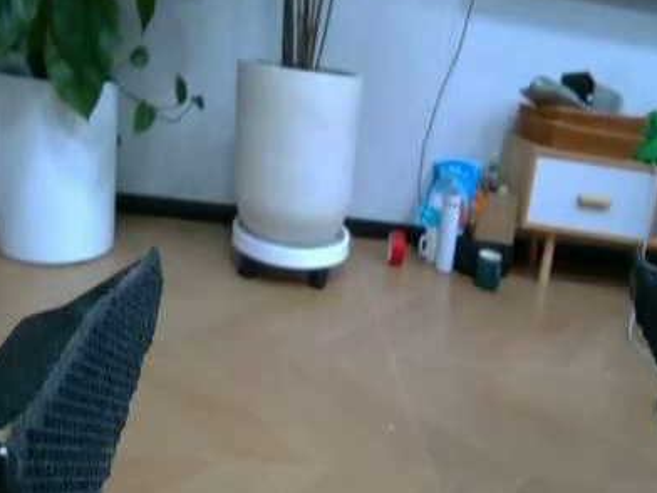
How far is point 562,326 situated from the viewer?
68.56 inches

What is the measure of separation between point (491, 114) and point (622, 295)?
2.383 feet

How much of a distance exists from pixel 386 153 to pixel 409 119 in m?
0.14

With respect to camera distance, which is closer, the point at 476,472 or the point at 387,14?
the point at 476,472

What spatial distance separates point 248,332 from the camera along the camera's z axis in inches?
56.87

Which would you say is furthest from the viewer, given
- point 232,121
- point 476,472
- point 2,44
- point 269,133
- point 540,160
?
point 232,121

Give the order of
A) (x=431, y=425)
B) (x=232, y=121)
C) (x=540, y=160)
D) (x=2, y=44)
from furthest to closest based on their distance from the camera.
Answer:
1. (x=232, y=121)
2. (x=540, y=160)
3. (x=2, y=44)
4. (x=431, y=425)

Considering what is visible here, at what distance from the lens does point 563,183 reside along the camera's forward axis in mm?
1924

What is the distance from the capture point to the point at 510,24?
6.921 feet

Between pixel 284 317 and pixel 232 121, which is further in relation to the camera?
pixel 232 121

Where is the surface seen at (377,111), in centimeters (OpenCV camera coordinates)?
(19.9, -39.9, 214.8)

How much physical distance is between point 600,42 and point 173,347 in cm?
186.2

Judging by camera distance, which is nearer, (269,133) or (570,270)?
(269,133)

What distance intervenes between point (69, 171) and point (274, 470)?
3.312ft

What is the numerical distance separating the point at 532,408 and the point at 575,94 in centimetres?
103.8

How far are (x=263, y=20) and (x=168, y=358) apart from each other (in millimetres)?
1126

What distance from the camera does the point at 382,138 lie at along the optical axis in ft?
7.13

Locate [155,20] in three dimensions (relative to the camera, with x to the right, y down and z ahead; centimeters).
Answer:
(-63.8, -62.4, 201.8)

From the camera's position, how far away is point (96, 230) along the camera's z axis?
1718mm

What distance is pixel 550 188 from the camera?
1927 mm

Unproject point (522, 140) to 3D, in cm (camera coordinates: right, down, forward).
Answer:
(73.2, -30.0, 202.8)

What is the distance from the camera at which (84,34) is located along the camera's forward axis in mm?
1467

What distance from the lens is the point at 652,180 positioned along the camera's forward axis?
1929 millimetres
